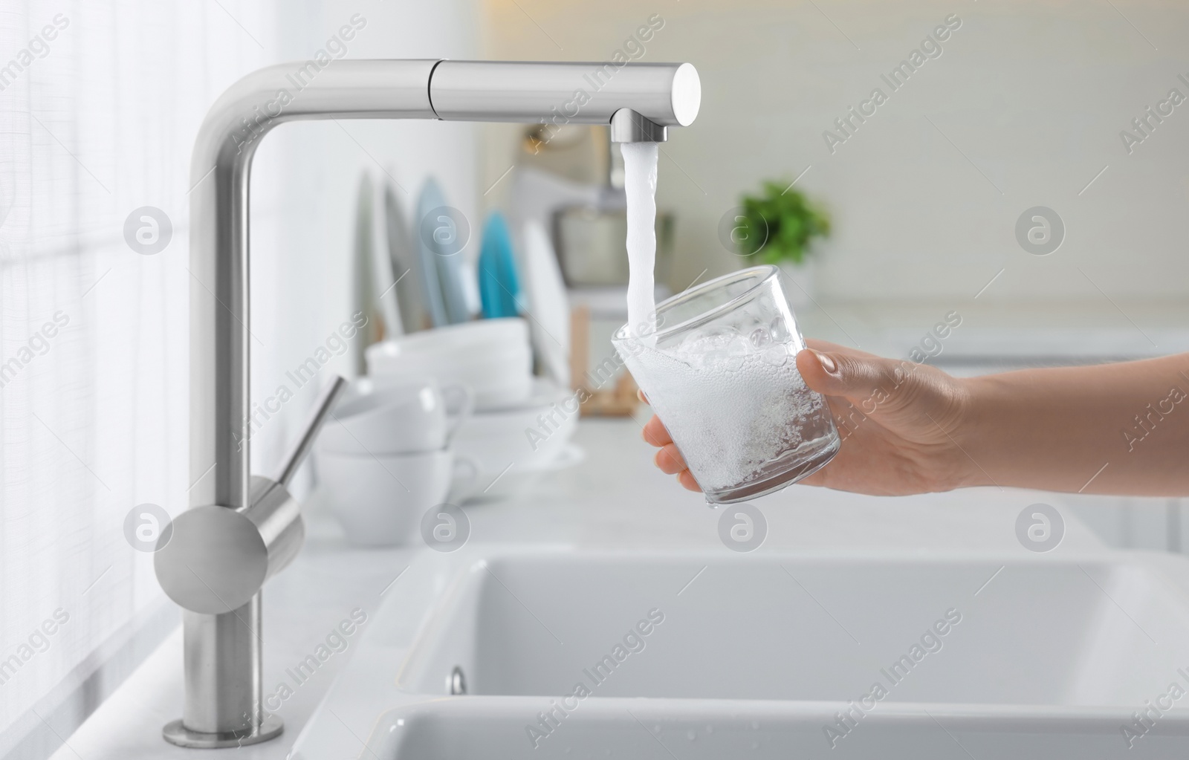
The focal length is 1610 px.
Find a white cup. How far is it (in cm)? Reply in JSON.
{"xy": [390, 491], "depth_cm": 101.8}
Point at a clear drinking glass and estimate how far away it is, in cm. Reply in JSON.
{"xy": [734, 385], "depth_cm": 70.5}
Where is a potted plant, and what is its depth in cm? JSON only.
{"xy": [782, 235], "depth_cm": 228.2}
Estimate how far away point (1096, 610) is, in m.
0.95
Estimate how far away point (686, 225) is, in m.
2.40
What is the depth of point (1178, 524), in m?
1.70
